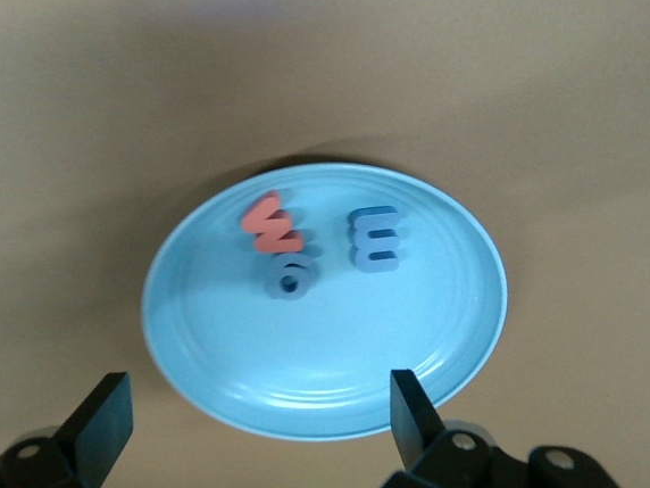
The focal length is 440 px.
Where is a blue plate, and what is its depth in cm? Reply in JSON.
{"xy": [277, 367], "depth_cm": 28.4}
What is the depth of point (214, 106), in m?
0.205
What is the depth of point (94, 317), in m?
0.267
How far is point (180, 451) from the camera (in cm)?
33.3
